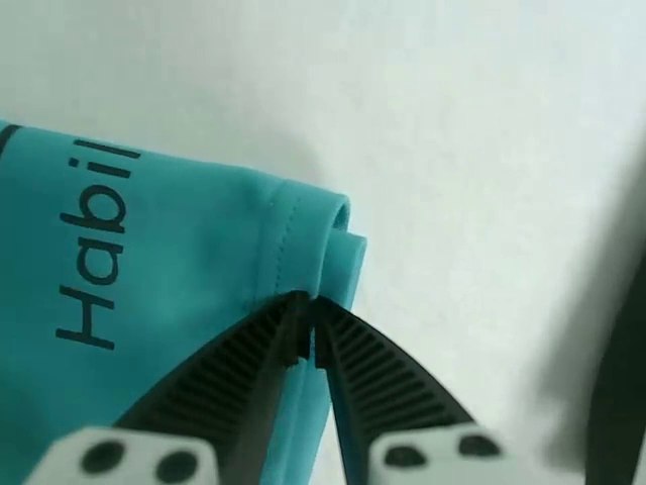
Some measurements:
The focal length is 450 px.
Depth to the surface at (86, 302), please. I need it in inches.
The depth is 5.3 inches.

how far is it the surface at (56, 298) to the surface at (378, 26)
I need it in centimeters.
They're about 12.5 centimeters apart.

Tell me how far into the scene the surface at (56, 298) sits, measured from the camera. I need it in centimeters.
Maybe 13.5 centimeters.

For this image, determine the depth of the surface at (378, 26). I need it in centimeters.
I'd say 13.5 centimeters.

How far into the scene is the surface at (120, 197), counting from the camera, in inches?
It's roughly 5.1 inches from the lens.

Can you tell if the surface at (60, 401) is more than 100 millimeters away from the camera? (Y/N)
Y

